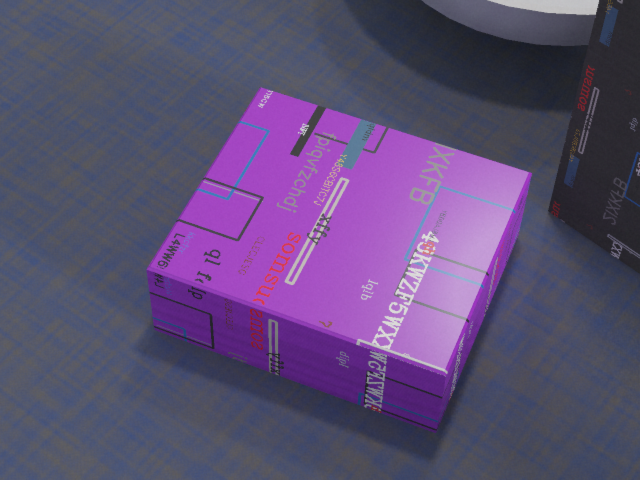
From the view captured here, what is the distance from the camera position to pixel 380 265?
0.36 metres

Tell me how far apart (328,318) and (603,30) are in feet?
0.34

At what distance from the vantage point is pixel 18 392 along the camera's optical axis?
1.211ft

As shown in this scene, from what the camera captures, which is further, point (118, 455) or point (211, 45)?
point (211, 45)

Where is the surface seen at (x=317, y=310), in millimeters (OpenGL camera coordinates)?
(-1, -18, -351)

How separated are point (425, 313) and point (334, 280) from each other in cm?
2.6

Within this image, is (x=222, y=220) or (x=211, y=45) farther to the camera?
(x=211, y=45)

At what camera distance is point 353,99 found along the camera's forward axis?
0.44 meters

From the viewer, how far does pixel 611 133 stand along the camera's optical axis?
37.1 centimetres

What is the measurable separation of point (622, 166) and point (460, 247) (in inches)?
2.06

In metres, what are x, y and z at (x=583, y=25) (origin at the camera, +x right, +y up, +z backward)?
(0.081, 0.066, -0.413)

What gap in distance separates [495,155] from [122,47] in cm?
13.0

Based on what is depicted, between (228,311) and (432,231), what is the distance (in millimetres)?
60

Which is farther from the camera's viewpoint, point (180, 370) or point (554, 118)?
point (554, 118)

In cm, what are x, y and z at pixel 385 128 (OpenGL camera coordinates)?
(1.9, 3.2, -39.2)

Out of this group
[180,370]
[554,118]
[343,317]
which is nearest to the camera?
[343,317]

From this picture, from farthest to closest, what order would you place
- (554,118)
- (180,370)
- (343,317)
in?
(554,118) → (180,370) → (343,317)

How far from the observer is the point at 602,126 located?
1.220ft

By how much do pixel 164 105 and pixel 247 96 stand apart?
27 mm

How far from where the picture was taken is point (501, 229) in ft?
1.21

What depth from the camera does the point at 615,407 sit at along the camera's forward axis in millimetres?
370

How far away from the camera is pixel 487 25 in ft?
1.39

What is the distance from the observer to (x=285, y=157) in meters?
0.38
